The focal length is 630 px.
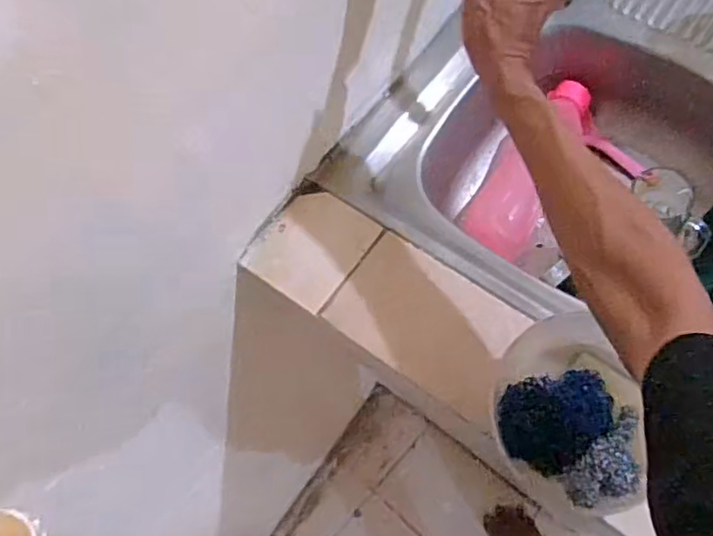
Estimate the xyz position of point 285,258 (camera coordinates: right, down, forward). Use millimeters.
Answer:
(-72, -11, 711)

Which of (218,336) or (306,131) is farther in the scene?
(218,336)

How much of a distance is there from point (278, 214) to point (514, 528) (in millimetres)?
867

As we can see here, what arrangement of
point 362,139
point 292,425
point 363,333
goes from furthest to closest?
1. point 292,425
2. point 362,139
3. point 363,333

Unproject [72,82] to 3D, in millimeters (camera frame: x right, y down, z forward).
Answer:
(-184, -125, 461)

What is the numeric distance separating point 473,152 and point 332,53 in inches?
10.27

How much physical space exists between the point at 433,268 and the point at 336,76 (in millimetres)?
230

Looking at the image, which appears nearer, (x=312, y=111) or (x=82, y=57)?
(x=82, y=57)

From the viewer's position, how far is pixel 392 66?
742mm

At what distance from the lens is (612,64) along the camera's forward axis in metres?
0.776

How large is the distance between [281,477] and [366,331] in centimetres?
80.1

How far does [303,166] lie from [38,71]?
0.318 meters

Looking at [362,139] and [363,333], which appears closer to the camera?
[363,333]

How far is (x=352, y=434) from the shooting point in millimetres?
1376

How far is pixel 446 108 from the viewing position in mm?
747

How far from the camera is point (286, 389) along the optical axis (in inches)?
54.39

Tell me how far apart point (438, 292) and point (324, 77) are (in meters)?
0.256

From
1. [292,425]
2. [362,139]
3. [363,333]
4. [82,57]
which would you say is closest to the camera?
[82,57]

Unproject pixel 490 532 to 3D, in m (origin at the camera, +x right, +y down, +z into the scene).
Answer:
(0.277, 0.536, 1.259)

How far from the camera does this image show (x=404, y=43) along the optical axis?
2.420ft

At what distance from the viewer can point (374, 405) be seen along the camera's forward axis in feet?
4.526

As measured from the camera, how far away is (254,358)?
4.498 ft

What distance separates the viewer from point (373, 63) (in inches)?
28.07
